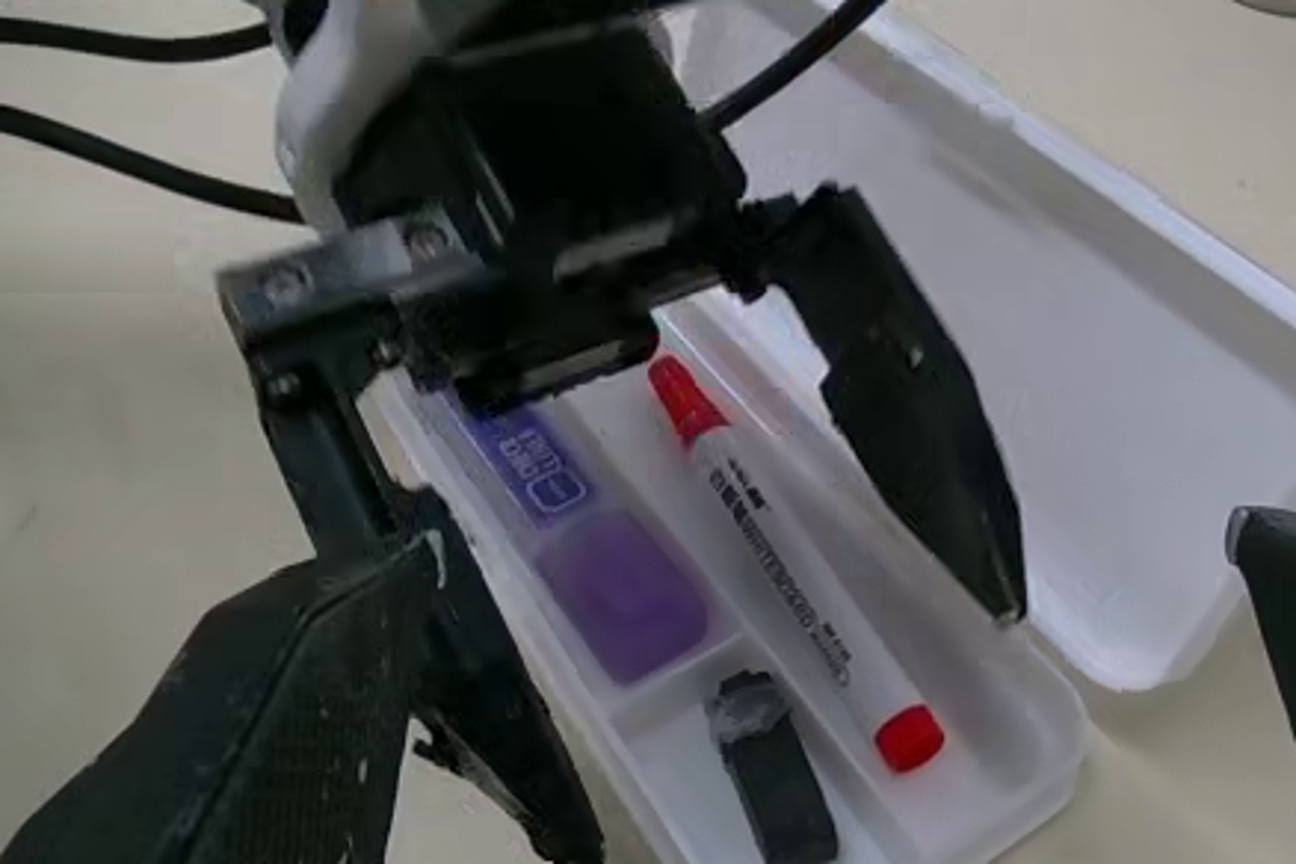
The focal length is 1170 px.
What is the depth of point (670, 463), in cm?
30.0
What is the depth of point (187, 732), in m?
0.067
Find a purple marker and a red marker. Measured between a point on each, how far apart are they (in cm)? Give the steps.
Purple marker: at (628, 596), depth: about 26.3 cm
Red marker: at (871, 684), depth: about 24.9 cm
Difference in the image plane: about 5.5 cm
Depth difference = 26.3 - 24.9 = 1.4 cm
Distance = sqrt(difference in the image plane^2 + depth difference^2) = sqrt(5.5^2 + 1.4^2) = 5.7 cm
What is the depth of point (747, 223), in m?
0.192
